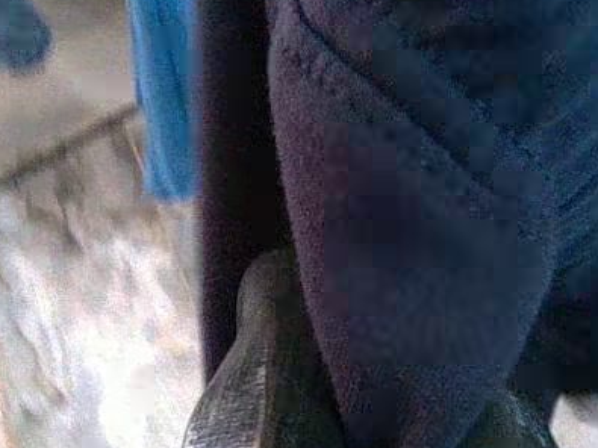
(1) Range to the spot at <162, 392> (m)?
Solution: About 0.814 m.
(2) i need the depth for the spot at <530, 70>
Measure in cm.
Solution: It's about 6.3 cm away.
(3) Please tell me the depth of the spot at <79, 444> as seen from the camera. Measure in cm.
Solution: About 77.3 cm from the camera.
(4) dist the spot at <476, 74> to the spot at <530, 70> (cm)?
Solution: It's about 0.6 cm.
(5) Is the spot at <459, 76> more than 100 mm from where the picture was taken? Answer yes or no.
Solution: No
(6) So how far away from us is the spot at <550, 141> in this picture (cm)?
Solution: Looks like 6.7 cm.
